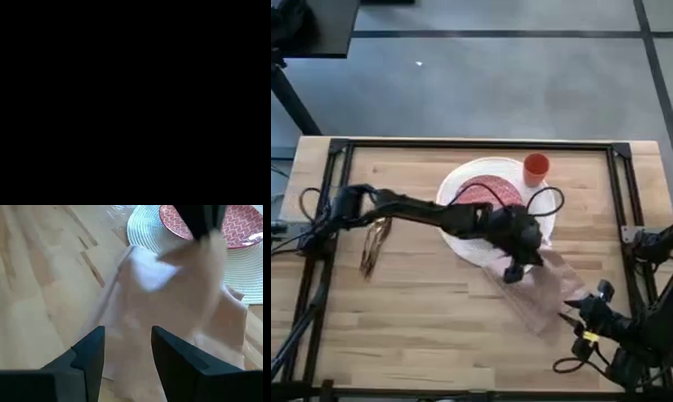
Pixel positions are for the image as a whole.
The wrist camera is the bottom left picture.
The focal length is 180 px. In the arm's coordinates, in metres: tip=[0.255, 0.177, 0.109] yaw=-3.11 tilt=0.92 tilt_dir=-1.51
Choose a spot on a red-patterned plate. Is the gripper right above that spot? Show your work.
Red-patterned plate: pixel (234, 224)
Where the gripper would land: (126, 374)
Offset right in the image ≈ 0.231 m
Offset up in the image ≈ 0.291 m
Image right, in the arm's axes = (cos(yaw), sin(yaw)) = (cos(-3.11), sin(-3.11)) = (-1.000, -0.032)
Image up, in the arm's axes = (-sin(yaw), cos(yaw)) = (0.032, -1.000)
Move = offset right × image right + offset up × image up = 0.231 × (-1.000, -0.032) + 0.291 × (0.032, -1.000) = (-0.222, -0.298) m
Goal = tip + move = (0.255, 0.177) + (-0.222, -0.298) = (0.033, -0.121) m
Distance to move = √((-0.222)² + (-0.298)²) = 0.372 m
Lined up (within 0.02 m)? 0.372 ≥ 0.02, so no
